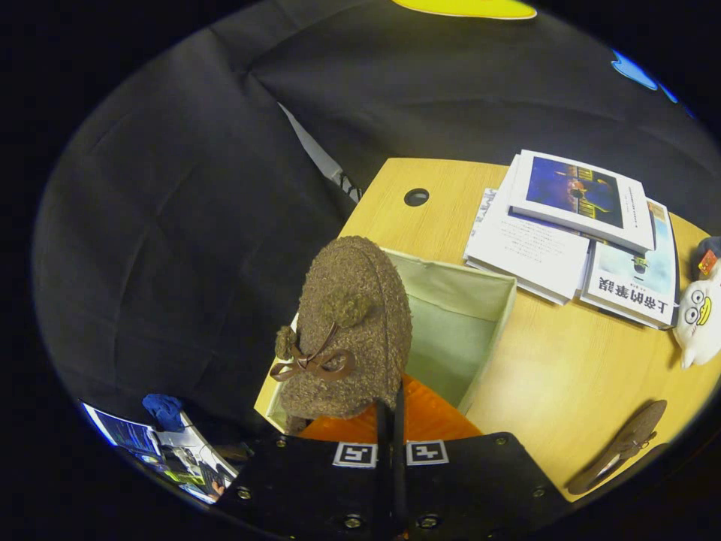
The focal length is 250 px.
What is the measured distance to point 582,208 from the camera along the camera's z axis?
0.232 metres

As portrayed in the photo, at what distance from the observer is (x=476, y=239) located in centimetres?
32.2

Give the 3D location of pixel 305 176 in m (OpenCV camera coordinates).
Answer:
(-0.194, -0.359, 0.764)

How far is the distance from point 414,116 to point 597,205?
465 mm

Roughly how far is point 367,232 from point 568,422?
1.861 ft

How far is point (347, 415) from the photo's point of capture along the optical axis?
0.298 ft

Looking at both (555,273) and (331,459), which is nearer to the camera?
(331,459)

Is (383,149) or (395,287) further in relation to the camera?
(383,149)

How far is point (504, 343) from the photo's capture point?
0.989 feet

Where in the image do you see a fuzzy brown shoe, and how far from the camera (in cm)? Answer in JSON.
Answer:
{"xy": [347, 330], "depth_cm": 11.7}

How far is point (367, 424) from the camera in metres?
0.084

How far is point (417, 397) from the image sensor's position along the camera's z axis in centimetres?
10.4

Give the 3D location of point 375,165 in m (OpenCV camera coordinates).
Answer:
(0.039, -0.385, 0.723)

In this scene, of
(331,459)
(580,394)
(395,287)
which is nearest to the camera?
(331,459)

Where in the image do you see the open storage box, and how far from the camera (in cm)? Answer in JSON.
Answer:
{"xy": [463, 315], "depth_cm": 34.7}

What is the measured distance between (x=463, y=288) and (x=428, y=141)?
0.499 meters

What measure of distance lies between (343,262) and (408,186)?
48.8 centimetres

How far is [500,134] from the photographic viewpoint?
41.0cm

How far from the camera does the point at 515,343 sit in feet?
0.964
